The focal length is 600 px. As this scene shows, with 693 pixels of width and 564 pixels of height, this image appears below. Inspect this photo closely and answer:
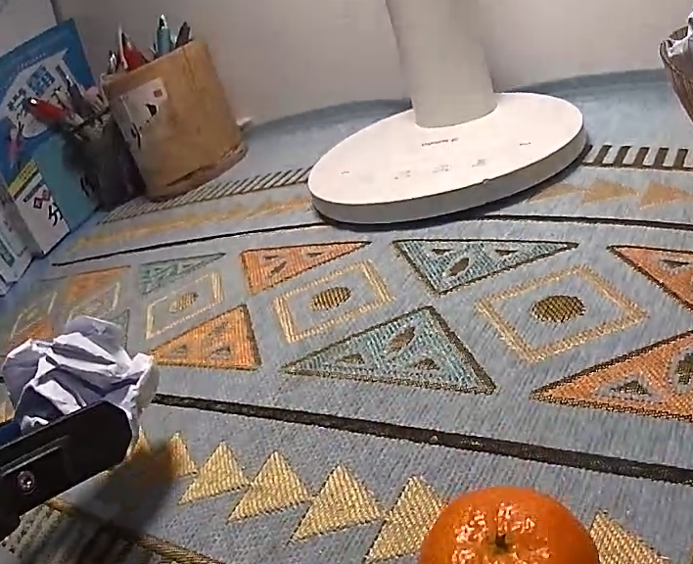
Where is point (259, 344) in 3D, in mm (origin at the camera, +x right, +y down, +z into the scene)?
(-37, 25, 255)

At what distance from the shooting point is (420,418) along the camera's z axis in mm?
182

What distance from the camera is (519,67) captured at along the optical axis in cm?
38.9

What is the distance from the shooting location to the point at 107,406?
164 mm

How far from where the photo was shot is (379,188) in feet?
1.000

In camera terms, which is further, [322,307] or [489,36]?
[489,36]

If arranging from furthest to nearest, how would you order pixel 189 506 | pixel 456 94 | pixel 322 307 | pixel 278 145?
pixel 278 145
pixel 456 94
pixel 322 307
pixel 189 506

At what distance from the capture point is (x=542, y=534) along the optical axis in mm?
101

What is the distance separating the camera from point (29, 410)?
173 millimetres

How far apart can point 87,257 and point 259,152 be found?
16.7 centimetres

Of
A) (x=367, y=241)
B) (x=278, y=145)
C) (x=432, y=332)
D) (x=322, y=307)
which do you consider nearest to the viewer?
(x=432, y=332)

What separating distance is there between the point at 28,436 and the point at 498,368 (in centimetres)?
14.4

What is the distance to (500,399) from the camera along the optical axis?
6.92 inches

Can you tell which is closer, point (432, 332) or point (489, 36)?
point (432, 332)

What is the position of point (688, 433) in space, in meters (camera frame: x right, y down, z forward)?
(0.091, 0.038, 0.140)

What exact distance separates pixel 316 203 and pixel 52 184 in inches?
15.14

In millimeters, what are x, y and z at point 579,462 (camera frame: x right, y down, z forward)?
(62, 47, 146)

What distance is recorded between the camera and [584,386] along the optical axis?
0.168 metres

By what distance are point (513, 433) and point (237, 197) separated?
31.8cm

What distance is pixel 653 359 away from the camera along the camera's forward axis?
0.548ft

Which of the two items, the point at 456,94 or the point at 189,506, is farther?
the point at 456,94

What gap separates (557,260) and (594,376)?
69mm

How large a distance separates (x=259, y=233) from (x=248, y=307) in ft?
0.273
